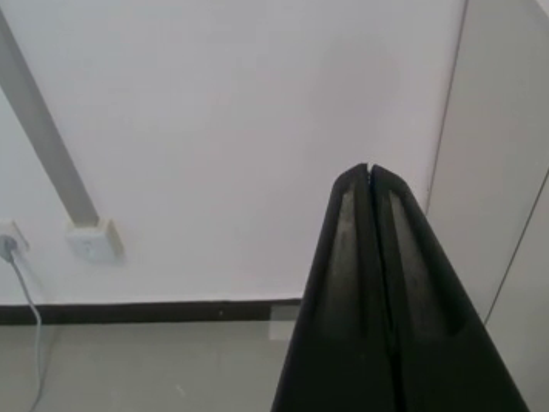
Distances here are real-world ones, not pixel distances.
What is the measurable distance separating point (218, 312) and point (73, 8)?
2.298ft

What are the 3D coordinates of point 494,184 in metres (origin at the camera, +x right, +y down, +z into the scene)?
(0.253, -0.025, 0.562)

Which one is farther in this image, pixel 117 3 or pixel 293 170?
pixel 293 170

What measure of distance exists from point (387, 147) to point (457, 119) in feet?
0.48

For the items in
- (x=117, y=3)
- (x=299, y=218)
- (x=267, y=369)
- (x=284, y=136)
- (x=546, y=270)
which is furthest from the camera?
(x=267, y=369)

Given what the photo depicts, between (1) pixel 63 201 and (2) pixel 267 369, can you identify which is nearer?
(1) pixel 63 201

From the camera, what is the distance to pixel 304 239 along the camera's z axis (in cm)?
98.5

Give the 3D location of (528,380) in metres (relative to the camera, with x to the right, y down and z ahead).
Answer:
(0.391, 0.269, 0.745)

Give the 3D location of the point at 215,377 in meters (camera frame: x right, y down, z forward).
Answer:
(-0.125, 0.367, 1.112)

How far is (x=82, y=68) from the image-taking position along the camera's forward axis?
29.25 inches

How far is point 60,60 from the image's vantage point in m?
0.74

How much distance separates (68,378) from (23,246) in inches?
12.46

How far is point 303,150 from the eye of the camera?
0.83 m

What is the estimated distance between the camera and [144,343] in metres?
1.18

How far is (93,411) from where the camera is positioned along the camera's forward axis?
3.585 ft

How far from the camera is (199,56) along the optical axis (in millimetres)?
719

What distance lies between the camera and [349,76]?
2.374 feet

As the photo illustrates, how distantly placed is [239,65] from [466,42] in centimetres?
31.0

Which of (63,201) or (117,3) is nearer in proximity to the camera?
(117,3)

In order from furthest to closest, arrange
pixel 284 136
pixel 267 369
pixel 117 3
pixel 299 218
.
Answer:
1. pixel 267 369
2. pixel 299 218
3. pixel 284 136
4. pixel 117 3

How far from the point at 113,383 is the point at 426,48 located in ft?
3.04

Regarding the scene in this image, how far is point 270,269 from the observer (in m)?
1.06

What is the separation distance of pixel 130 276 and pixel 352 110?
0.60 m
